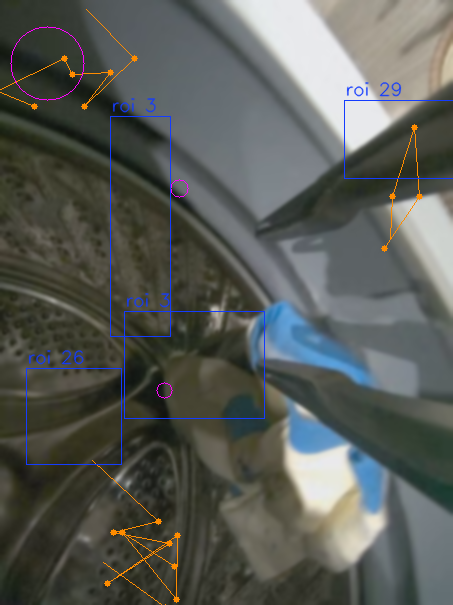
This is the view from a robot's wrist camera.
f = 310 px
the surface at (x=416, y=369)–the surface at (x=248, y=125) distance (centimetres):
14.7
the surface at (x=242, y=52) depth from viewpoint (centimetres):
11.1
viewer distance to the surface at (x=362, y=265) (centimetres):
15.9
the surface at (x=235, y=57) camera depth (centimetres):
11.2
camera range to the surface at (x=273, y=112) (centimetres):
12.9
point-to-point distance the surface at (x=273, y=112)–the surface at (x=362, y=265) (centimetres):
8.5
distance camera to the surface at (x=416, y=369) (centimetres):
16.1
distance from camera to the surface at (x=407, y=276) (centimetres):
15.9
